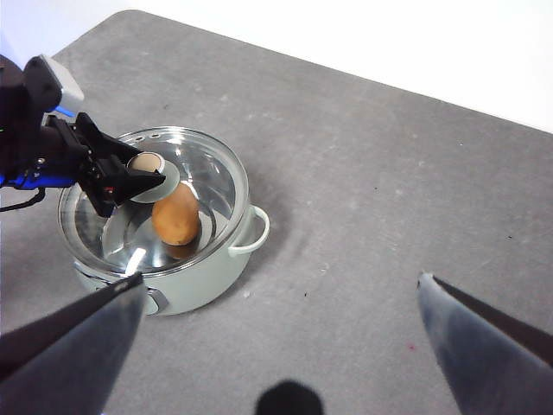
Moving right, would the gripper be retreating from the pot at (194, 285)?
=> Yes
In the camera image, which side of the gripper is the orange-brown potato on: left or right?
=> Left
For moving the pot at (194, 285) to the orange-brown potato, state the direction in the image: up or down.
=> Up
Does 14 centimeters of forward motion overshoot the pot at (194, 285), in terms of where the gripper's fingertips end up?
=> No
